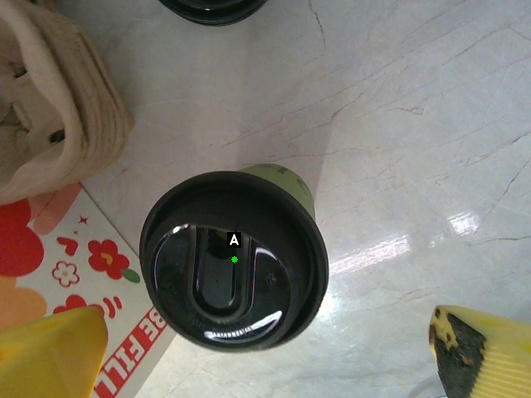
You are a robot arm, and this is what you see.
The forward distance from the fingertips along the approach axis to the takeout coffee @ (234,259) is 38 mm.
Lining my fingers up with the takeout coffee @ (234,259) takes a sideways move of 13 mm left.
